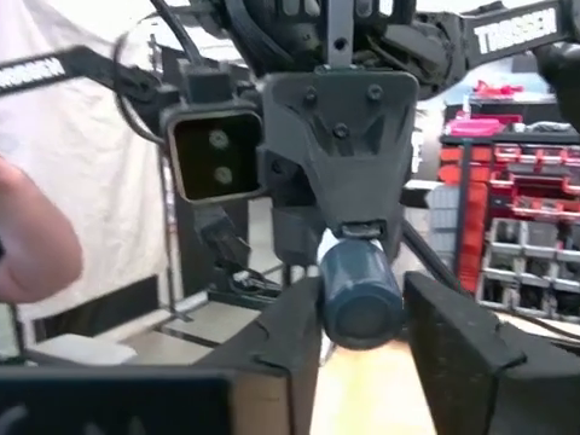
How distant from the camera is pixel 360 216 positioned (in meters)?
0.118

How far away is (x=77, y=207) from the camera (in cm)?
209.5

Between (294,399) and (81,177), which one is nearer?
(294,399)

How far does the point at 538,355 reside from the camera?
0.058 m

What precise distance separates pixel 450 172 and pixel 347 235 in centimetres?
242.6

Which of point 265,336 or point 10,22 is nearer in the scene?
point 265,336

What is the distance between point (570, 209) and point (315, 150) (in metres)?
2.072

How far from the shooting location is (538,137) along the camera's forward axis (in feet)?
5.915

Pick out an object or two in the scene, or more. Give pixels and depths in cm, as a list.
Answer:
- small dark-blue food coloring bottle (359, 296): 9.4 cm

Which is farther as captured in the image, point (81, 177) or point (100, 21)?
point (81, 177)

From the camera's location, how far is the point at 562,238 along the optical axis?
69.02 inches

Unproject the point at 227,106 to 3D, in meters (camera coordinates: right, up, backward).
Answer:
(-0.030, 0.054, -0.193)

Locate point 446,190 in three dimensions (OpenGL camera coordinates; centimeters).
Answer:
(97.6, 17.0, -235.4)

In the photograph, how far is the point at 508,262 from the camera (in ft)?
6.191

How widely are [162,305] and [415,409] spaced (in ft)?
8.156

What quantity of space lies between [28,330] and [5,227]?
184.0cm

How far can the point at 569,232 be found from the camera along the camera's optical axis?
1733 mm

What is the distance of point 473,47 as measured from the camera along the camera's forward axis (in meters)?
0.297
